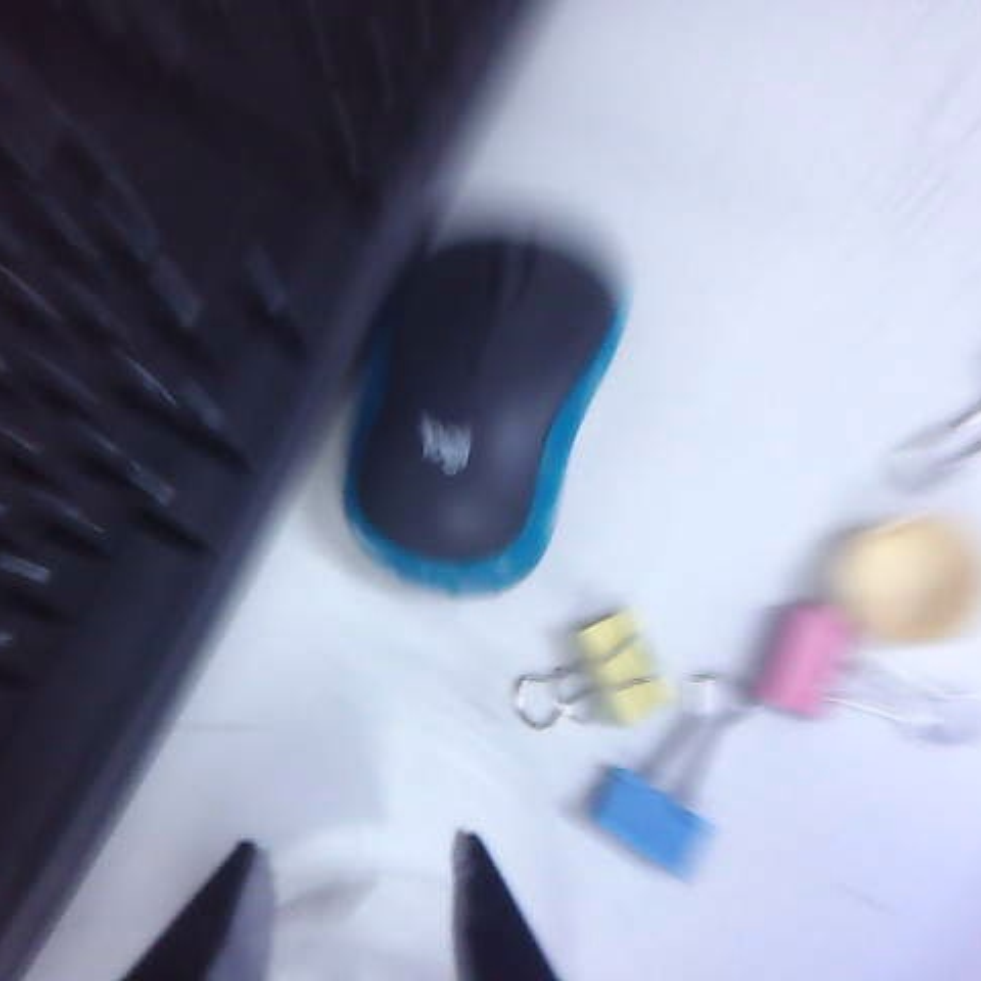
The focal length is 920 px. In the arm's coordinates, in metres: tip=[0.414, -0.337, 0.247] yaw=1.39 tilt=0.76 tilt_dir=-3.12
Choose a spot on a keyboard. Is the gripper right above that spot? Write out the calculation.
Keyboard: pixel (148, 209)
Going straight down, the gripper lands at: (525, 777)
Offset right in the picture ~ -0.092 m
Offset up in the picture ~ 0.139 m
Picture right, in the arm's axes = (cos(yaw), sin(yaw)) = (cos(1.39), sin(1.39)) = (0.180, 0.984)
Picture up, in the arm's axes = (-sin(yaw), cos(yaw)) = (-0.984, 0.180)
Move = offset right * picture right + offset up * picture up = -0.092 * (0.180, 0.984) + 0.139 * (-0.984, 0.180) = (-0.153, -0.066) m
Target = tip + move = (0.414, -0.337) + (-0.153, -0.066) = (0.261, -0.403) m
Distance to move = sqrt((-0.153)**2 + (-0.066)**2) = 0.167 m
Lined up (within 0.02 m)? 0.167 >= 0.02, so no
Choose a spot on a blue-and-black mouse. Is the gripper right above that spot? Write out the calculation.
Blue-and-black mouse: pixel (499, 332)
Going straight down, the gripper lands at: (525, 777)
Offset right in the picture ~ -0.002 m
Offset up in the picture ~ 0.103 m
Picture right, in the arm's axes = (cos(yaw), sin(yaw)) = (cos(1.39), sin(1.39)) = (0.180, 0.984)
Picture up, in the arm's axes = (-sin(yaw), cos(yaw)) = (-0.984, 0.180)
Move = offset right * picture right + offset up * picture up = -0.002 * (0.180, 0.984) + 0.103 * (-0.984, 0.180) = (-0.102, 0.017) m
Target = tip + move = (0.414, -0.337) + (-0.102, 0.017) = (0.312, -0.320) m
Distance to move = sqrt((-0.102)**2 + 0.017**2) = 0.103 m
Lined up (within 0.02 m)? 0.103 >= 0.02, so no
